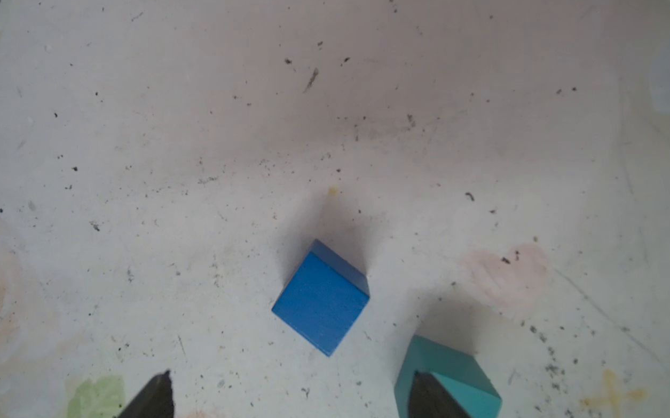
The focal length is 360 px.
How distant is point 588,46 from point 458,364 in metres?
0.139

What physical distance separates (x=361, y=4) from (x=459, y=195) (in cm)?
9.4

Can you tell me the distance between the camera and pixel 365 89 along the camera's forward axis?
0.168 metres

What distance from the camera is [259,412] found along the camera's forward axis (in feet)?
0.607

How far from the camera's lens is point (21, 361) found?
7.36 inches

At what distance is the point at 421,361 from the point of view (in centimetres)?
16.1

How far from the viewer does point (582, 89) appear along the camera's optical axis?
0.166 meters

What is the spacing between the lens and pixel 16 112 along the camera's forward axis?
173 mm

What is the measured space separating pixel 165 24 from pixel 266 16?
5.2 centimetres

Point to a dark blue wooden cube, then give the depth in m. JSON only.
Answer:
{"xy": [321, 303], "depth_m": 0.149}

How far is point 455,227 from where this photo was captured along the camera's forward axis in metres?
0.173

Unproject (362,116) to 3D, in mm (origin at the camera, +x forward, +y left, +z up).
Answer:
(169, -12, 41)

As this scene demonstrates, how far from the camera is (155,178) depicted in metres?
0.174

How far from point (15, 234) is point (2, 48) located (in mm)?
95

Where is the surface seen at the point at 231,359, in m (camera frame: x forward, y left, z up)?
(0.183, 0.054, -0.072)
